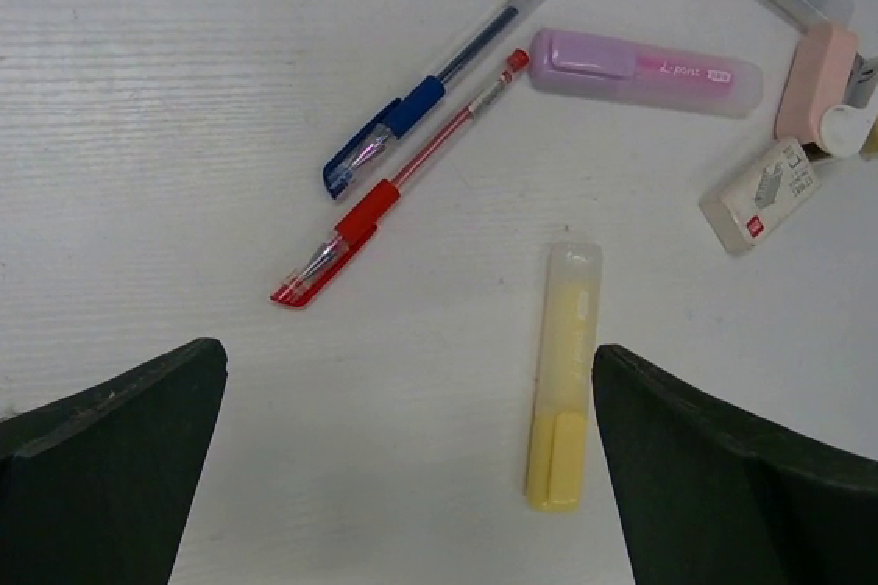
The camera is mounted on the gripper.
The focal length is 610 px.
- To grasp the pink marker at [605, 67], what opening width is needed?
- 25 mm
